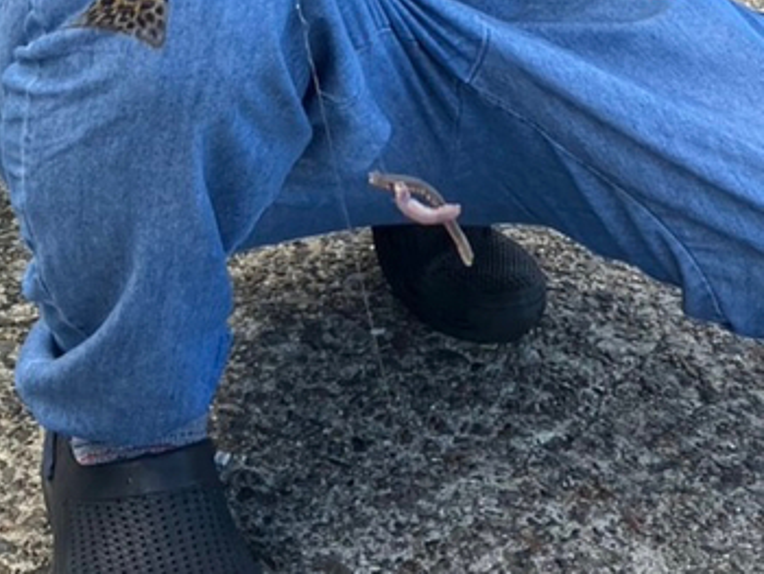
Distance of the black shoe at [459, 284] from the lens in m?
Around 1.61 meters
